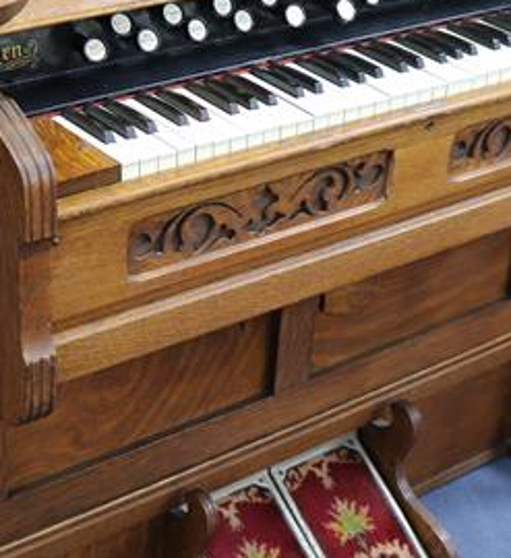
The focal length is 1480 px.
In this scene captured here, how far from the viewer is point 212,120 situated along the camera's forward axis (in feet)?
6.02

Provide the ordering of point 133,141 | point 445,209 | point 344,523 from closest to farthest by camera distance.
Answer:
point 133,141, point 445,209, point 344,523

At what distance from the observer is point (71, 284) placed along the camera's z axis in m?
1.69

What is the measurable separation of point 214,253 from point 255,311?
4.8 inches

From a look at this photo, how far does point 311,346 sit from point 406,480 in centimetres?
37

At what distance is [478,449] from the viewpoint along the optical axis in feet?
9.49

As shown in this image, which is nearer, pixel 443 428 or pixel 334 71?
pixel 334 71

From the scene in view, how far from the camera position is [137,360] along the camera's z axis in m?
2.13

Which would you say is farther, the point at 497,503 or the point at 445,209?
the point at 497,503

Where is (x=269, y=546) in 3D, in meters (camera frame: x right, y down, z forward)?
(0.02, 0.43, 2.40)

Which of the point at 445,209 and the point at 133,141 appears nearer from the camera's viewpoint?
the point at 133,141

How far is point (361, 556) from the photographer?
8.17ft

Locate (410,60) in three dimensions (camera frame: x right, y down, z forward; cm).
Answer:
(22, -31, 208)

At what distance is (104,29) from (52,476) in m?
0.66

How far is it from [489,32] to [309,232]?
493mm

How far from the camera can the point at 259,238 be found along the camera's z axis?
1.88 m

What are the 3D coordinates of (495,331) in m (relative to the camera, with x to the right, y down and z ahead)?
(0.44, 0.10, 2.73)

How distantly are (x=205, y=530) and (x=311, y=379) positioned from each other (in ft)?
1.06

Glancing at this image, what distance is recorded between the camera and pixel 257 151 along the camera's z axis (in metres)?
1.83

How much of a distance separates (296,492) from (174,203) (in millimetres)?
884

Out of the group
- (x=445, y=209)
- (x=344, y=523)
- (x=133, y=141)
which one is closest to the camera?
(x=133, y=141)

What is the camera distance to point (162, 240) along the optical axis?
1.78 m

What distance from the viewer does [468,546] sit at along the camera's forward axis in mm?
2665
